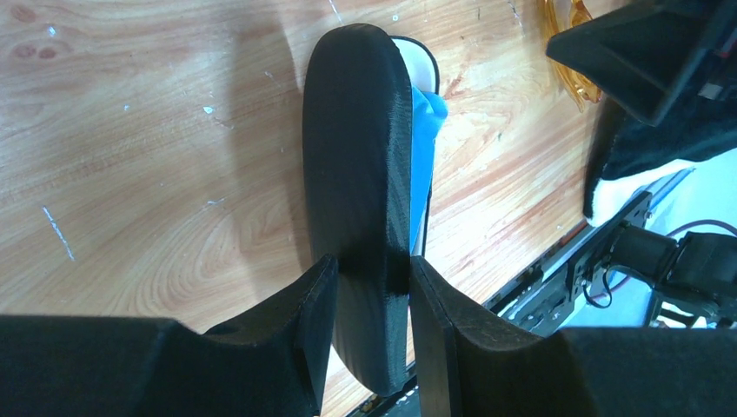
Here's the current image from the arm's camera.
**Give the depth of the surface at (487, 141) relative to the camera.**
0.270 m

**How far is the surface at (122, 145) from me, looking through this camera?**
0.139 m

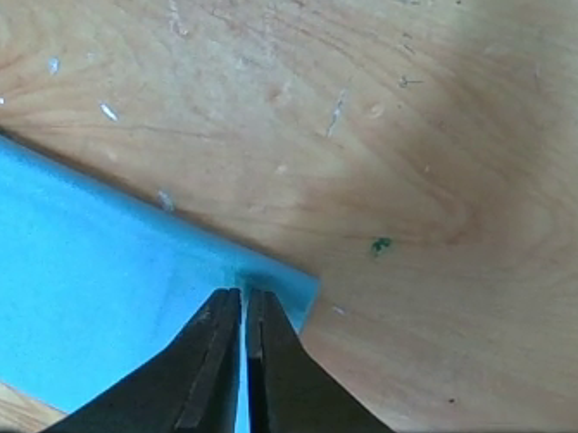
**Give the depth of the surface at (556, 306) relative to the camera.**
0.137 m

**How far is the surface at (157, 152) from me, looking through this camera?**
0.147 m

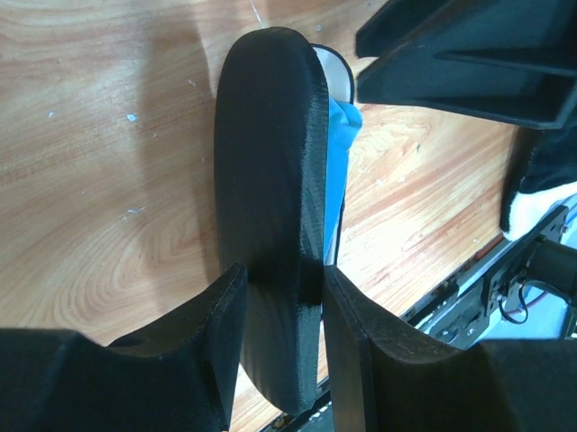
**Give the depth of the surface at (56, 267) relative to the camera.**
0.157 m

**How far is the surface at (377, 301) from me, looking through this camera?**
0.320 m

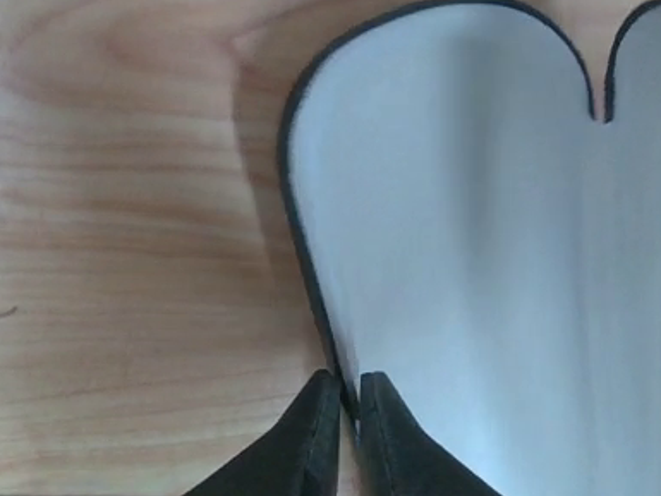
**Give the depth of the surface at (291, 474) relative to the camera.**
0.089 m

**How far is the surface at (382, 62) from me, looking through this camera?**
0.140 m

